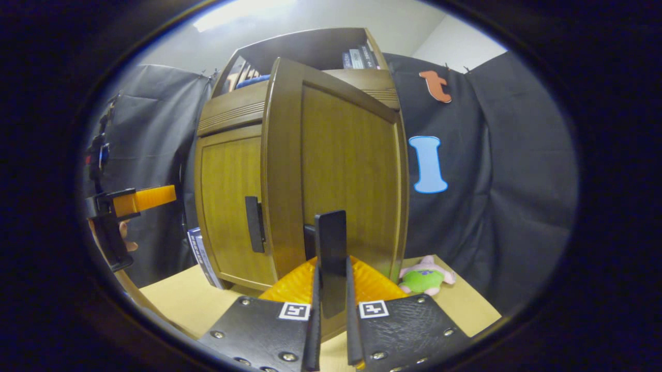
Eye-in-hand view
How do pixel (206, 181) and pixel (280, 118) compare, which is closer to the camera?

Should be pixel (280, 118).

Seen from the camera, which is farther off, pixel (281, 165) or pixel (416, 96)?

Pixel (416, 96) is the farther one.

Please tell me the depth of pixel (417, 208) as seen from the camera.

It's roughly 27.5 inches from the lens.

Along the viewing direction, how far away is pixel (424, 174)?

About 27.0 inches.

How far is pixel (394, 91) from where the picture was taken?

Looks like 11.7 inches.

